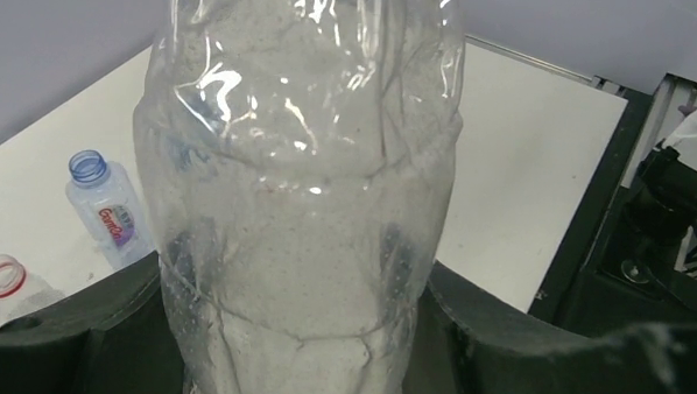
Which is the more faraway one, the spot at pixel x=360, y=272 or the spot at pixel x=50, y=240? Tell me briefly. Answer: The spot at pixel x=50, y=240 is more distant.
Which of these is closer to the viewer: the spot at pixel x=509, y=342 or the spot at pixel x=469, y=301? Tell me briefly. Answer: Should be the spot at pixel x=509, y=342.
Of the two, the spot at pixel x=96, y=371 and the spot at pixel x=599, y=170, which is closest to the camera? Tell me briefly. Answer: The spot at pixel x=96, y=371 is closer to the camera.
The spot at pixel x=311, y=294 and the spot at pixel x=360, y=272: distance? I need it in mm. Tell me briefly. Answer: roughly 9mm
